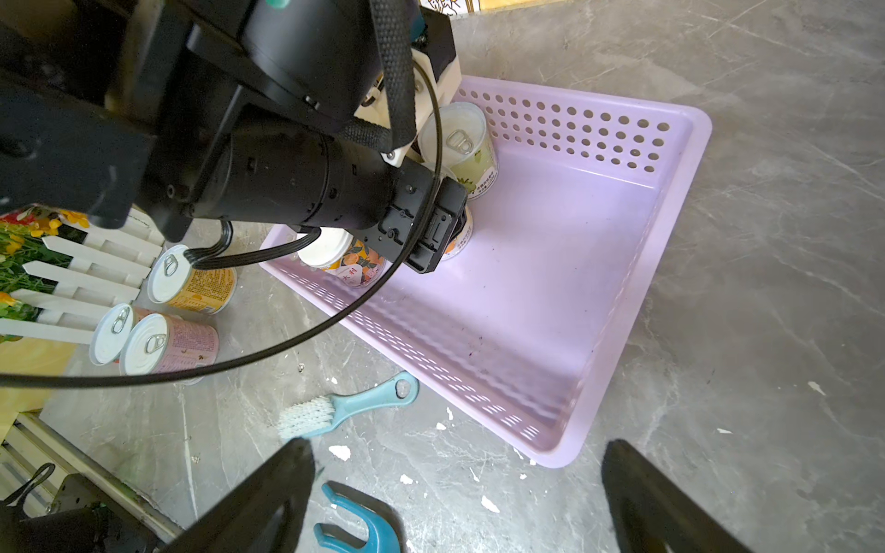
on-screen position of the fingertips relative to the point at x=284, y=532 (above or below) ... above
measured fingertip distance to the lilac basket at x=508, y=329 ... 21.3 centimetres
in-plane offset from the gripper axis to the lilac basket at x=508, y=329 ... 5.5 centimetres to the right; 8.8 centimetres down
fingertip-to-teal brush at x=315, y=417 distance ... 28.0 centimetres
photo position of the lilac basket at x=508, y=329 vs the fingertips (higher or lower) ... higher
